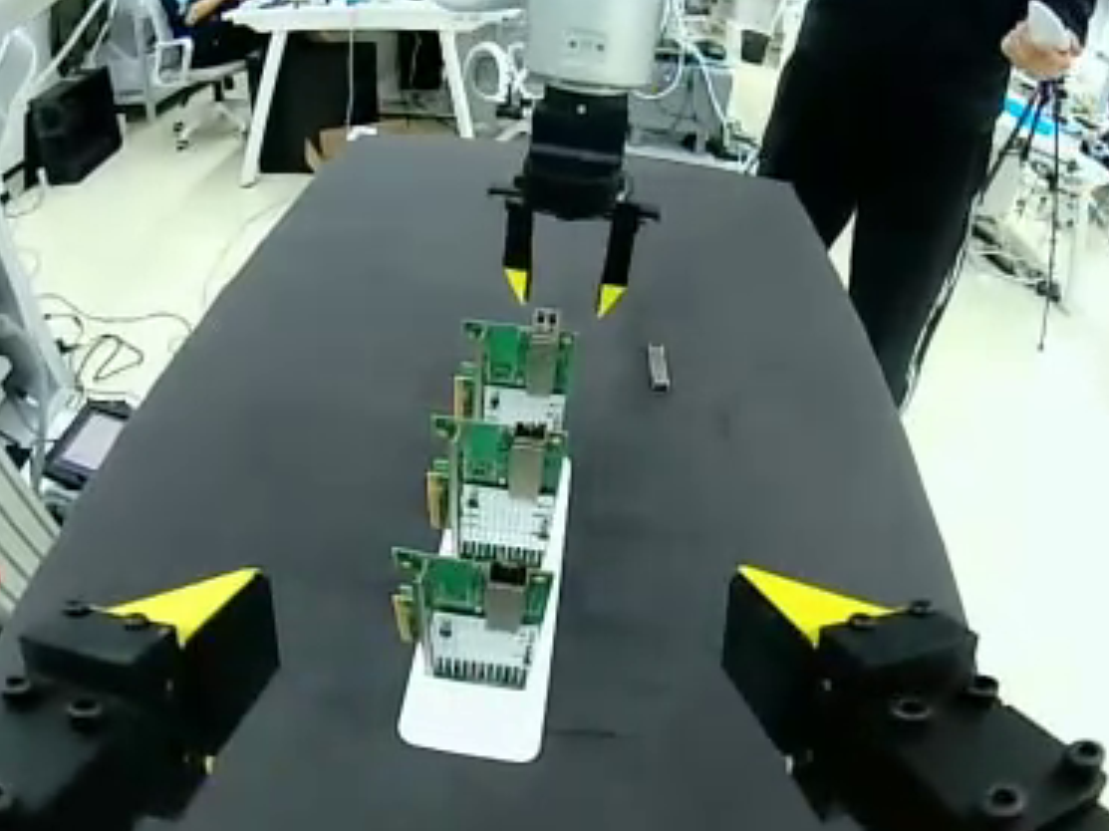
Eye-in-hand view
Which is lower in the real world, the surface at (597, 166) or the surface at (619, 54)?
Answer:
The surface at (597, 166)
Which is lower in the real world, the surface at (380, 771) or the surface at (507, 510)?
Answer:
The surface at (380, 771)
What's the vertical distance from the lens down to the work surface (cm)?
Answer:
36.5 cm
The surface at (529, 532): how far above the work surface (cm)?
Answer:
7.5 cm
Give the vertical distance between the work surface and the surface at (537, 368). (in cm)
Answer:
12.3 cm
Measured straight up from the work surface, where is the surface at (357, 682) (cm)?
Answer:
0.0 cm
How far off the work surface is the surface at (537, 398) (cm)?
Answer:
10.0 cm
